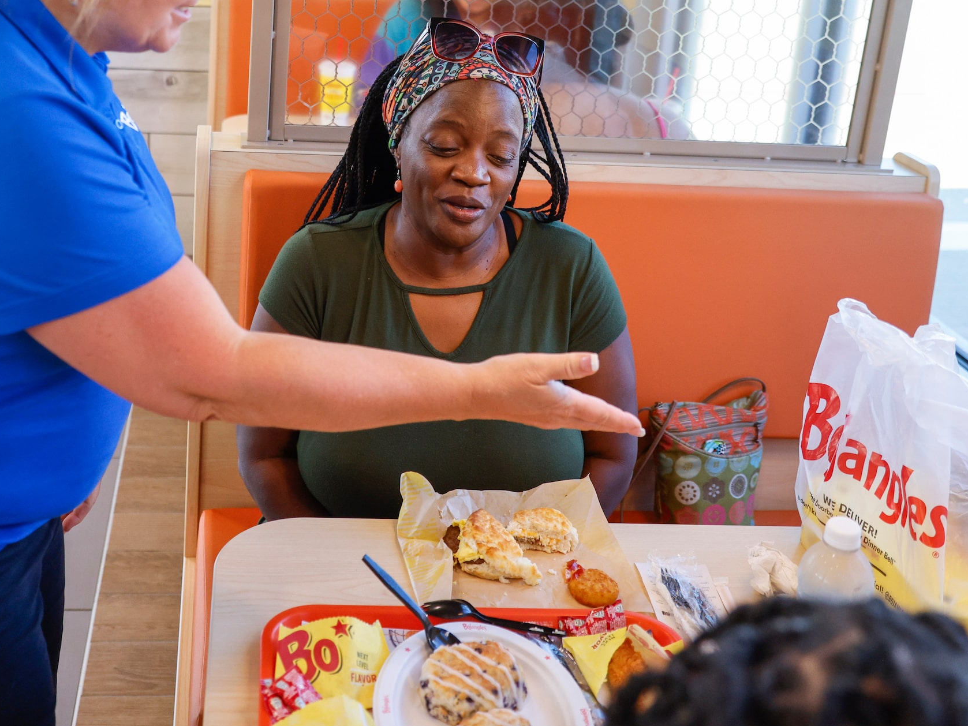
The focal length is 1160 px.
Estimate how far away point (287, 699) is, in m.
1.02
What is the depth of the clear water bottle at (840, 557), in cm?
106.5
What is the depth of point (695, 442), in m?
1.87
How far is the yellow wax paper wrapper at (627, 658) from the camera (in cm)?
110.2
